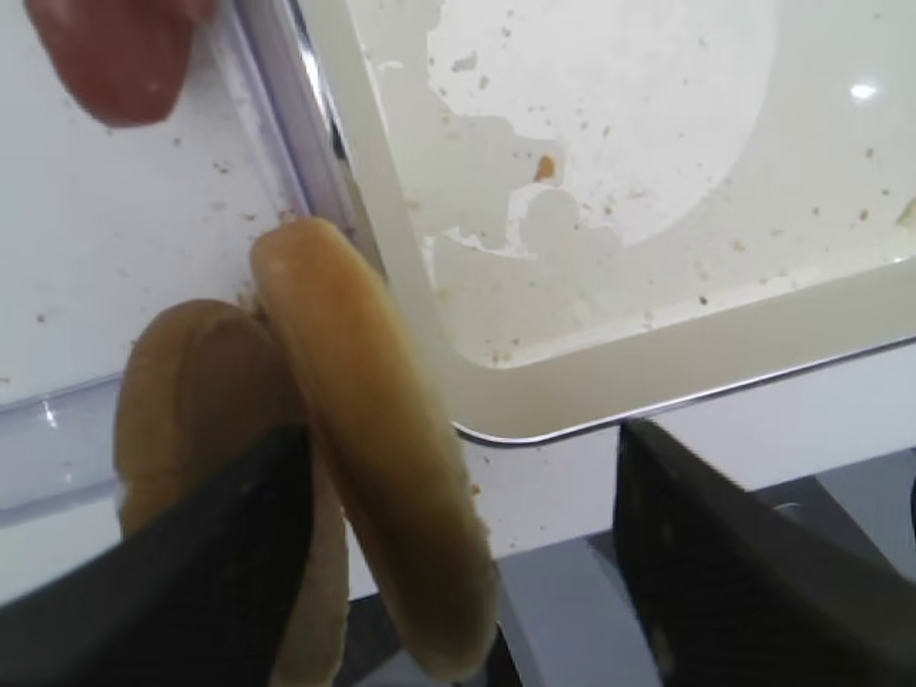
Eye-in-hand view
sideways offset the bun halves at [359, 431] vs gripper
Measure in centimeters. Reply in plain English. The lateral offset of the bun halves at [359, 431] from the gripper fingertips is 1.6 centimeters left.
